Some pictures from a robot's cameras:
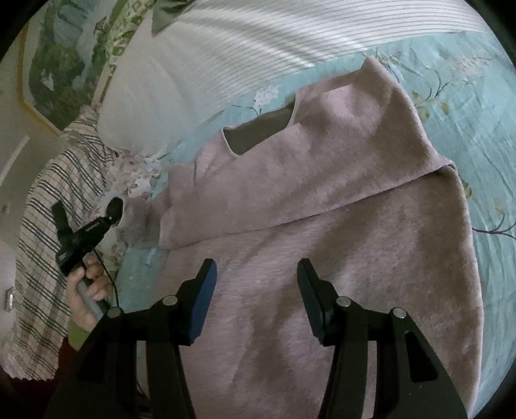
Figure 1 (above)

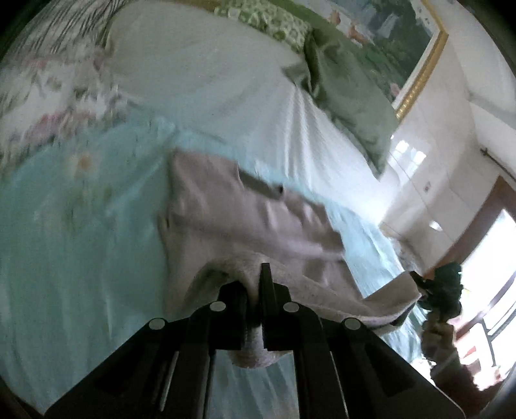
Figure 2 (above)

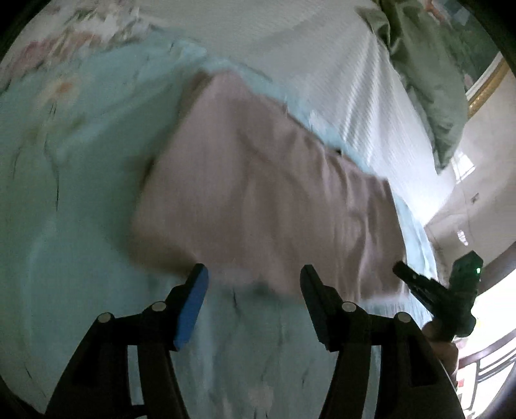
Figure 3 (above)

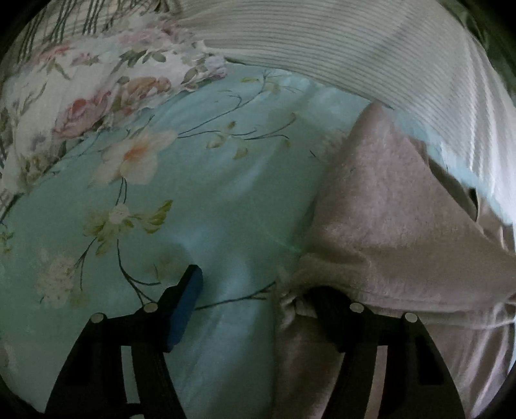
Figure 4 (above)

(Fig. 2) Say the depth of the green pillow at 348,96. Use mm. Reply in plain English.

It's 540 millimetres away.

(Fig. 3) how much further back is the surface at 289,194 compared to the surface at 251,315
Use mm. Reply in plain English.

The surface at 289,194 is 58 millimetres farther back.

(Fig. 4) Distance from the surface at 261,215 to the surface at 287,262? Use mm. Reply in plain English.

Around 39 millimetres, point to point.

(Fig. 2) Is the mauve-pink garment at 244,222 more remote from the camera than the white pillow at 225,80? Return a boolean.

False

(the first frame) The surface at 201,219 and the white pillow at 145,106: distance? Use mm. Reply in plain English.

Roughly 430 millimetres in a straight line.

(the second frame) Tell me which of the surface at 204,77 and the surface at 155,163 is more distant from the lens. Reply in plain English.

The surface at 204,77 is further away.

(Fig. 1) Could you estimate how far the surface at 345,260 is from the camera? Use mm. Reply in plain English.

Roughly 178 millimetres from the viewpoint.

